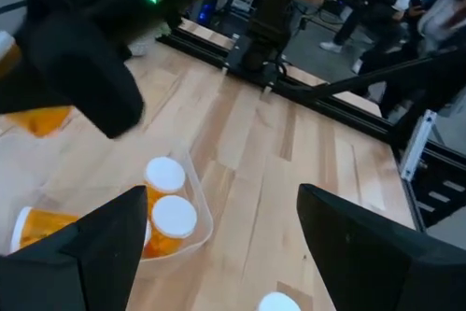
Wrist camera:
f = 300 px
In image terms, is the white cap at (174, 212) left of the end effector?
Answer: yes
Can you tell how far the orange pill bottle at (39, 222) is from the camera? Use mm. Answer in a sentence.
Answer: The distance between the lens and the orange pill bottle at (39, 222) is 277 millimetres.
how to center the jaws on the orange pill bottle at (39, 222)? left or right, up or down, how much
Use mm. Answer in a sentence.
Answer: To point right at the orange pill bottle at (39, 222), I need to shift 157 millimetres to the left and 106 millimetres down.
